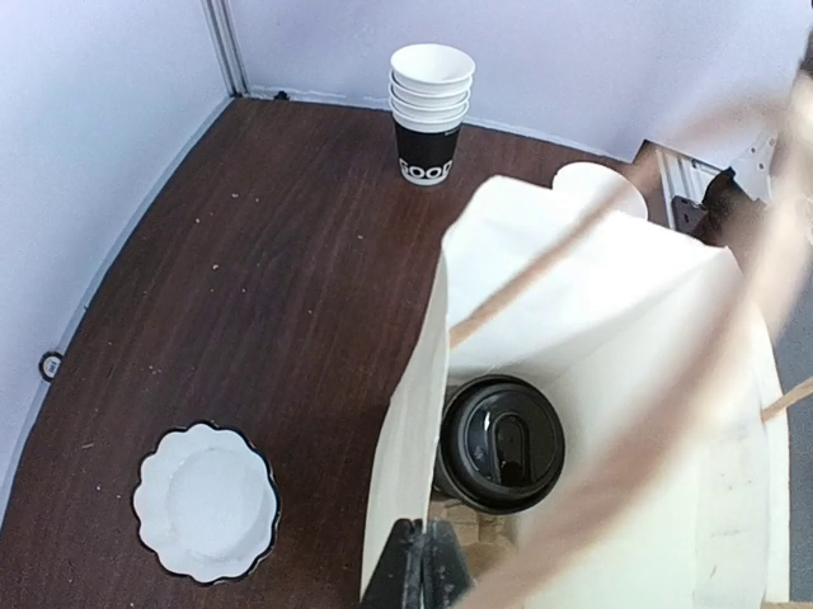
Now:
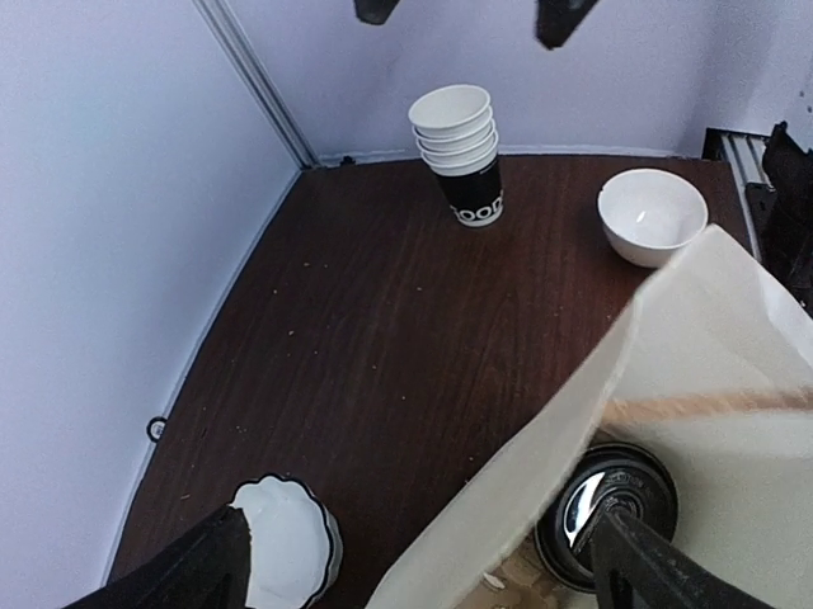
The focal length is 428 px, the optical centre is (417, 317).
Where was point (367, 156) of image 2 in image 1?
[303, 95]
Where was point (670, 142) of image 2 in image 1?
[602, 142]
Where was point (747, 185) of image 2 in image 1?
[674, 198]
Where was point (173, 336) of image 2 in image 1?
[76, 259]
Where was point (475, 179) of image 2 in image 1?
[437, 139]
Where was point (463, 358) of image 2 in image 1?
[405, 311]
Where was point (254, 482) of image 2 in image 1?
[181, 430]
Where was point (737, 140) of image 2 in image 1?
[669, 156]
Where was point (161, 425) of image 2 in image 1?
[56, 361]
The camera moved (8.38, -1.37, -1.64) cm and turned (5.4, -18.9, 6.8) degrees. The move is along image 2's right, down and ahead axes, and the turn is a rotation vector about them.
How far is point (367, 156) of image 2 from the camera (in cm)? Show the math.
Match in image 1: (303, 95)
Lens distortion: too large to triangulate
Depth by eye ~ 74.6 cm
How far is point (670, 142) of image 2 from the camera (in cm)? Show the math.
Match in image 1: (602, 142)
Lens distortion: too large to triangulate
Depth by eye ~ 52.8 cm
